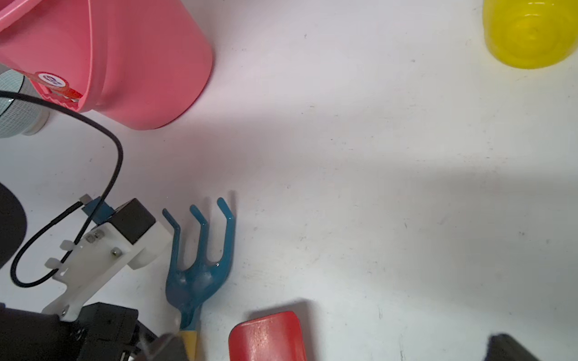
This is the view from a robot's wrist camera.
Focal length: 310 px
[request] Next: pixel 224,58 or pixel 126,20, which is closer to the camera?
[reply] Pixel 126,20
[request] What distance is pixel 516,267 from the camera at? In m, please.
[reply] 0.202 m
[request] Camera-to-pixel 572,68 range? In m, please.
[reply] 0.231 m
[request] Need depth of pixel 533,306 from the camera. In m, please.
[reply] 0.190 m
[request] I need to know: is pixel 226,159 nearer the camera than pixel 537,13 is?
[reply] No
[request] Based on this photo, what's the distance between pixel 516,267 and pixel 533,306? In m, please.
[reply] 0.025 m
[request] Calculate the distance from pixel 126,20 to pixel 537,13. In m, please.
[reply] 0.357 m
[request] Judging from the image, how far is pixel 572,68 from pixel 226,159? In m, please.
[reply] 0.351 m
